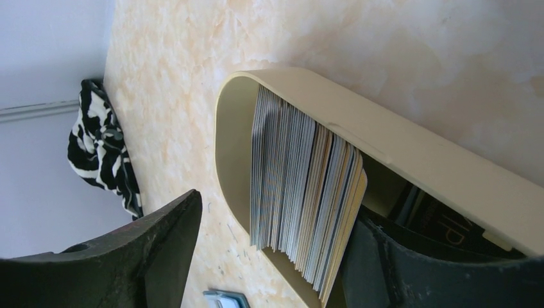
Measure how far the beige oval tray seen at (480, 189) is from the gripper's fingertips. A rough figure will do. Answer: 95 mm.
